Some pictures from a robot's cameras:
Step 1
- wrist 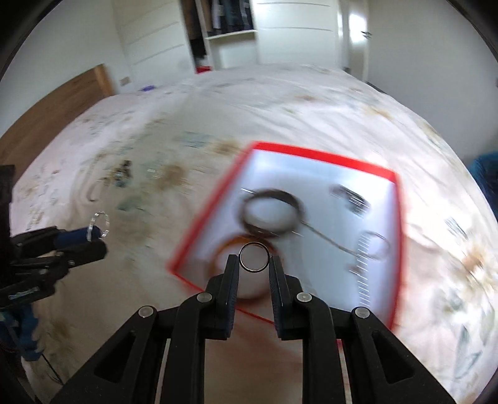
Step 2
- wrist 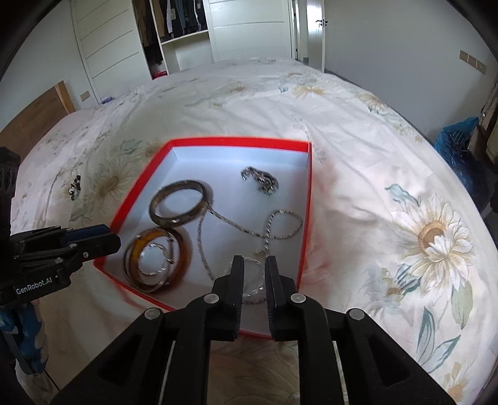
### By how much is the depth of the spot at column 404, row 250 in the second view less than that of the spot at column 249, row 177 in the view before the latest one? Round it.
0.12 metres.

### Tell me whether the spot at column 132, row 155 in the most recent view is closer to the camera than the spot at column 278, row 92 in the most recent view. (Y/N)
Y.

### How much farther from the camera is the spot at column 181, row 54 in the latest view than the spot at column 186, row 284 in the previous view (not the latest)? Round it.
1.46 metres.

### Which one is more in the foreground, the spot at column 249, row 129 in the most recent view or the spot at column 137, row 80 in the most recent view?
The spot at column 249, row 129 in the most recent view.

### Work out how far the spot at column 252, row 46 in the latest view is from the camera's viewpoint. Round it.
~1.38 metres.

